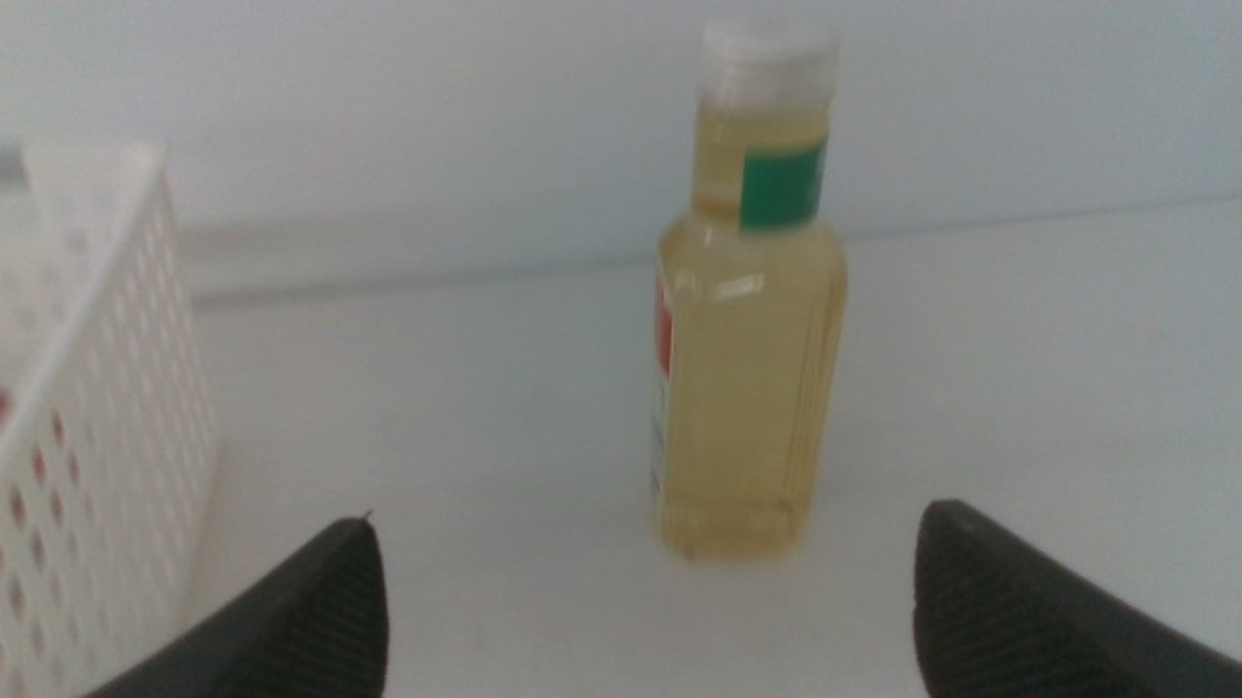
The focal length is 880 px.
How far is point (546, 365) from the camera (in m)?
0.476
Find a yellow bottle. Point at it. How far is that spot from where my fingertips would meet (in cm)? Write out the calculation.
Where the fingertips would meet: pixel (649, 577), depth: about 11.9 cm
Yellow bottle: pixel (748, 369), depth: about 29.9 cm
Forward = object depth - fingertip depth = 29.9 - 11.9 = 18.0 cm
Right of the fingertips: about 3.9 cm
Down from the fingertips: about -2.4 cm
Total distance = sqrt(forward^2 + right^2 + down^2) = sqrt(18.0^2 + 3.9^2 + (-2.4)^2) = 18.6 cm
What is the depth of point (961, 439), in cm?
42.6
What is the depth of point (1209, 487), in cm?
39.6
